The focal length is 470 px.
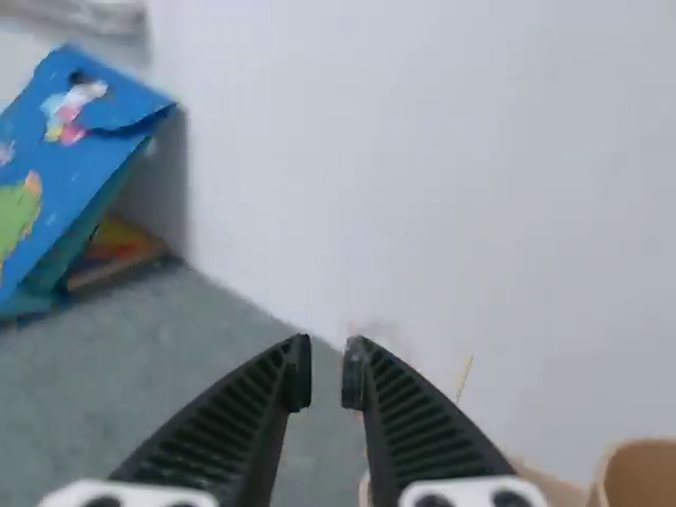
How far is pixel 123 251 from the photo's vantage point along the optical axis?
506mm

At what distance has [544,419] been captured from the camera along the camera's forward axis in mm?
379

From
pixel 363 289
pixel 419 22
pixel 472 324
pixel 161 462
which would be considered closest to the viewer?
pixel 161 462

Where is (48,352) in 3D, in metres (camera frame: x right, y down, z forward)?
(-0.252, 0.083, 0.401)

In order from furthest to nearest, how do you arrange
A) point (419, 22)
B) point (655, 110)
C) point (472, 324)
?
point (472, 324) > point (419, 22) > point (655, 110)

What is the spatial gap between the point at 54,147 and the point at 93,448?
0.892ft

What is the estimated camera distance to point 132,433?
13.89 inches

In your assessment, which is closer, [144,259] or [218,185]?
[218,185]

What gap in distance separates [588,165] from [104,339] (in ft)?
1.325

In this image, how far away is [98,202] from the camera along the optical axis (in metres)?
0.432

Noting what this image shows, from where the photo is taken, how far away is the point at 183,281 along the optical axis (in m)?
0.500

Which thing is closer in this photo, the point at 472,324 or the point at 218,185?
the point at 472,324

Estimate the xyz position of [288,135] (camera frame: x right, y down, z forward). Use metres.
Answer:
(-0.048, -0.096, 0.387)

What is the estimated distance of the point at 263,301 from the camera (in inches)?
19.14

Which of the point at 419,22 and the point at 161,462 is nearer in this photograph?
the point at 161,462

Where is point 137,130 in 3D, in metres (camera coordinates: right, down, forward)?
(-0.187, -0.110, 0.426)

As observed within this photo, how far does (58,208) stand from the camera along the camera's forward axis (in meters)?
0.427

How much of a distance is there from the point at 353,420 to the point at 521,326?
0.155 metres

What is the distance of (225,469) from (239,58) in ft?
1.184

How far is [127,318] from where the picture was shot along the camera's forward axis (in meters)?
0.446

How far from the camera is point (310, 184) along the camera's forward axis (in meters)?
0.398

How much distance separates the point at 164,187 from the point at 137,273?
3.70 inches

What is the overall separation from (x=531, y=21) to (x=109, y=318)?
1.358ft
